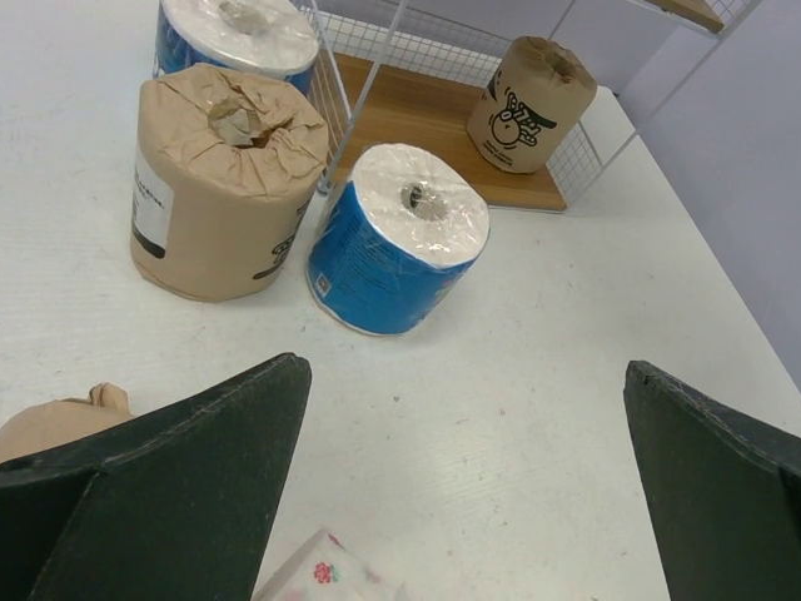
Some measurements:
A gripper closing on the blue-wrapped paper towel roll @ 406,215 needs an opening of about 10.5 centimeters.
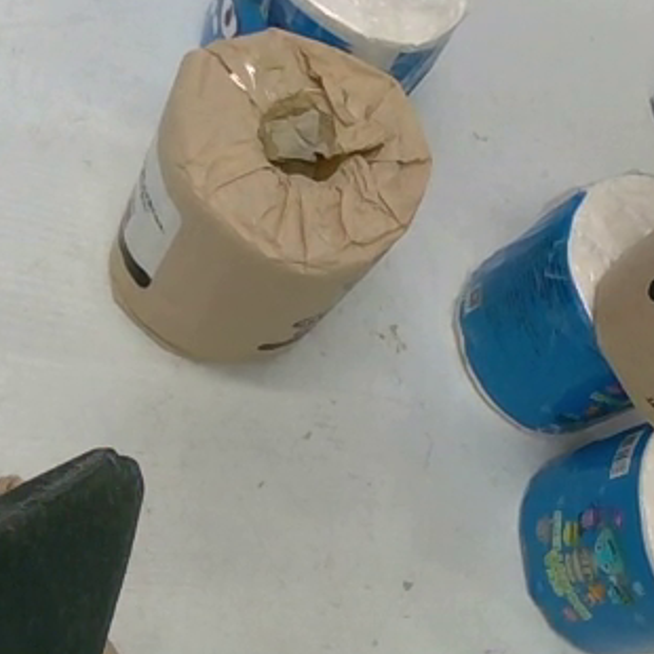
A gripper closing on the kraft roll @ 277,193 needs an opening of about 9.6 centimeters.
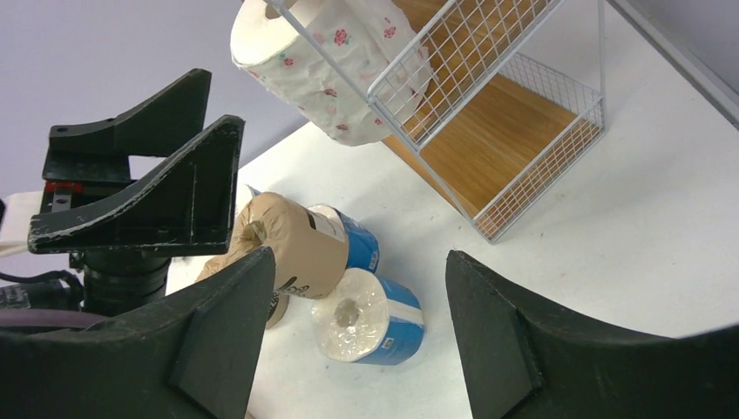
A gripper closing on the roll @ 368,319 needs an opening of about 9.9 centimeters.
